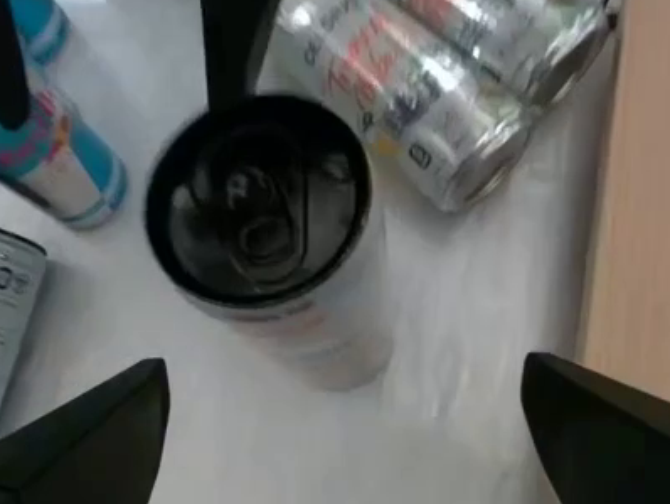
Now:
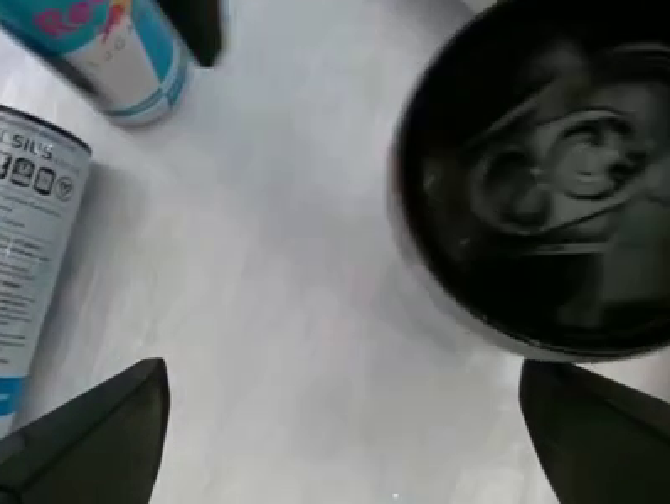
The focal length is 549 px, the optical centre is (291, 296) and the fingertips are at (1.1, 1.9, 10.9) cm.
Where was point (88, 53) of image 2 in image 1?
[37, 175]
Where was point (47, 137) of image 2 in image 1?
[6, 243]
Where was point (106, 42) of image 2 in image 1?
[51, 167]
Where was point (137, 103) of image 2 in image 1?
[83, 211]
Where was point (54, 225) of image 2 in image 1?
[11, 314]
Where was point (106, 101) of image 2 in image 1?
[58, 212]
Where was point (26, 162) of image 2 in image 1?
out of view
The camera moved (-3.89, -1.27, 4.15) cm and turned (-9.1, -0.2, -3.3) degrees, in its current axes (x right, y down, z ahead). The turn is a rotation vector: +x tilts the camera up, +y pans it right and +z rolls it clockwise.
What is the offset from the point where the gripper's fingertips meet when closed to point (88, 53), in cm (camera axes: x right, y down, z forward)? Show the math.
In image 1: (37, 175)
Lens distortion: small
Corrected for the turn = (37, 175) rotated by (9.1, 0.2, 3.3) degrees = (37, 64)
Shift in x = 37 − 88 = -51 px
Pixels from centre = 37 − 291 = -254 px
Depth = (focal length × move right − pixels from centre × move ahead) / shift = (549 × (-3.89) − (-254) × 4.15) / (-51) = (-2135.61 − (-1054.1)) / (-51) = -1081.51 / (-51) = 21.2 cm
Right of the camera ≈ -7.9 cm
Down from the camera ≈ -9.5 cm
From the fingertips = (right, down, depth) − fingertips = (-7.9, -9.5, 21.2) − (1.1, 1.9, 10.9) = (-9.0, -11.4, 10.3) cm
Between the fingers? no
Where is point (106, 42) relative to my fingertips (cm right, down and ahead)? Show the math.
In image 1: (51, 167)
Lens distortion: small
Corrected for the turn = (51, 167) rotated by (9.1, 0.2, 3.3) degrees = (51, 56)
Shift in x = 51 − 106 = -55 px
Pixels from centre = 51 − 291 = -240 px
Depth = (focal length × move right − pixels from centre × move ahead) / shift = (549 × (-3.89) − (-240) × 4.15) / (-55) = (-2135.61 − (-996)) / (-55) = -1139.61 / (-55) = 20.7 cm
Right of the camera = (x − centre x) × depth / focal length = (106 − 291) × 20.7 / 549 = -7.0 cm
Down from the camera = (y − centre y) × depth / focal length = (42 − 296) × 20.7 / 549 = -9.6 cm
From the fingertips = (right, down, depth) − fingertips = (-7.0, -9.6, 20.7) − (1.1, 1.9, 10.9) = (-8.1, -11.5, 9.8) cm
Between the fingers? no
